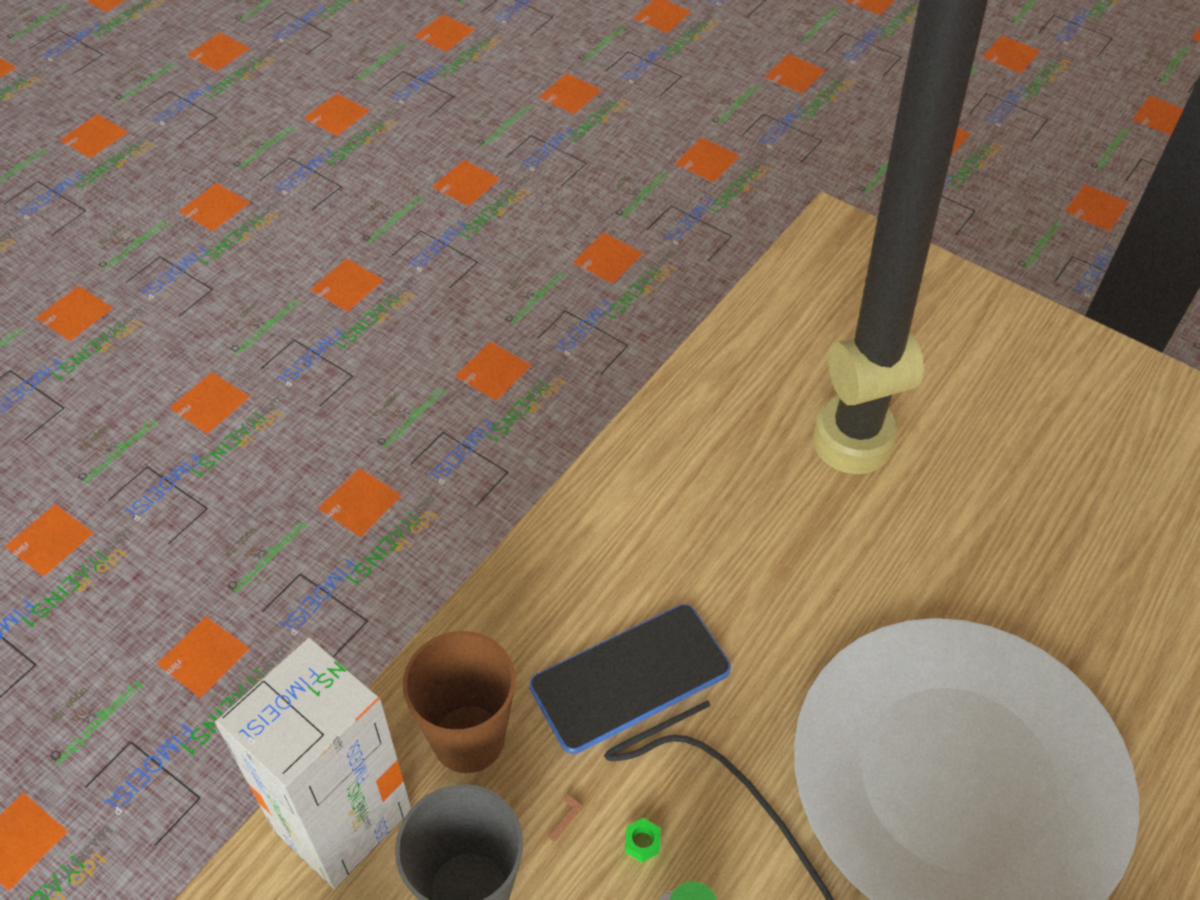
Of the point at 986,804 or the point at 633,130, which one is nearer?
the point at 986,804

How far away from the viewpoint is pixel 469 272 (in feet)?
7.42

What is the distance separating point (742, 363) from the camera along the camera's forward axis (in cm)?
124.0

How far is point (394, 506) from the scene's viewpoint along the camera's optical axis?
196.7 centimetres

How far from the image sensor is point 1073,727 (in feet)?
3.30

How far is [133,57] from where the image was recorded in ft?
8.55

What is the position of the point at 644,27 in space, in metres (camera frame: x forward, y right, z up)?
(2.693, 0.094, 0.892)

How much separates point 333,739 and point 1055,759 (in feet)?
1.85

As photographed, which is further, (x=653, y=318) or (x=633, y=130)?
(x=633, y=130)

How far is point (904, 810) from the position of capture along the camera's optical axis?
0.97 metres

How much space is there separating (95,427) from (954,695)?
151.3cm

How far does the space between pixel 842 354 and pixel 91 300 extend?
5.177ft

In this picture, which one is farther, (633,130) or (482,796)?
(633,130)

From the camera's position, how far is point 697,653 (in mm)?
1044

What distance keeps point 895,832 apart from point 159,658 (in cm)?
119.6

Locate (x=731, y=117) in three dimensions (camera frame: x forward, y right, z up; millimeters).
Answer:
(2525, 260, 658)

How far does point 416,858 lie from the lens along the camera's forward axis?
2.931 feet
